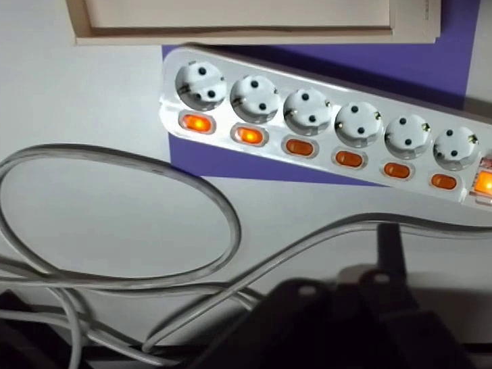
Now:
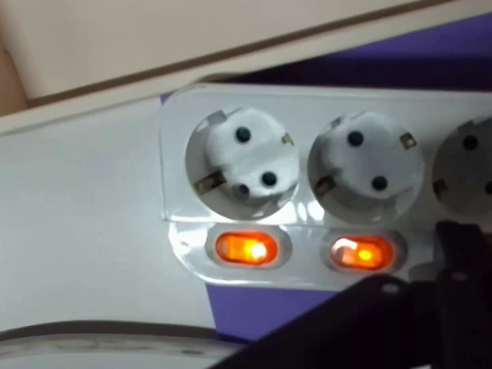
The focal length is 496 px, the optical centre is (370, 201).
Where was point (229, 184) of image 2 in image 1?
[192, 92]
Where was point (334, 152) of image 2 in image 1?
[243, 88]
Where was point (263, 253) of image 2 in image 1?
[203, 126]
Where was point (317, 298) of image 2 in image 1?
[225, 152]
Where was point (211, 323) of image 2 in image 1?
[169, 159]
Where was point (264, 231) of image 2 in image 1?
[205, 117]
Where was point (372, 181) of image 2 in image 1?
[259, 104]
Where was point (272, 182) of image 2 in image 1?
[212, 96]
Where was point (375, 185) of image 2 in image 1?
[260, 107]
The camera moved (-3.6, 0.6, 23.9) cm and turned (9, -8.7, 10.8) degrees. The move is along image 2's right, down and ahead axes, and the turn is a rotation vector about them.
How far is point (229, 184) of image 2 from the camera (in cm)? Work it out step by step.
Same point in image 1: (192, 92)
Lens distortion: small
With the camera's turn undone = (192, 92) rotated by (-9, 8.7, -10.8) degrees = (266, 200)
Disparity in x = 266 - 229 = 37 px
Pixels from centre = 266 - 370 = -104 px
Depth = (focal length · move right - pixels from centre · move ahead) / disparity = (496 · (-3.6) - (-104) · 23.9) / 37 = (-1785.6 - (-2485.6)) / 37 = 700 / 37 = 18.9 cm
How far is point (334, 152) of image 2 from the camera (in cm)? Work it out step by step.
Same point in image 1: (243, 88)
Lens distortion: small
With the camera's turn undone = (243, 88) rotated by (-9, 8.7, -10.8) degrees = (311, 187)
Disparity in y = 187 - 152 = 35 px
Pixels from centre = 187 - 201 = -14 px
Depth = (focal length · move down - pixels from centre · move ahead) / disparity = (496 · 0.6 - (-14) · 23.9) / 35 = (297.6 - (-334.6)) / 35 = 632.2 / 35 = 18.1 cm
